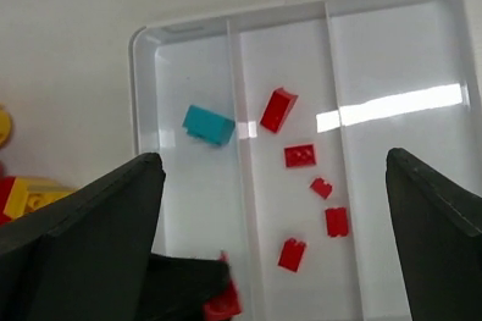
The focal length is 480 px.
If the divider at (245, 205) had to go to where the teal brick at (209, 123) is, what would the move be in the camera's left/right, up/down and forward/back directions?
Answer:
28 millimeters left, 66 millimeters up, 9 millimeters back.
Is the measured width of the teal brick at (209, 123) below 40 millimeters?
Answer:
Yes.
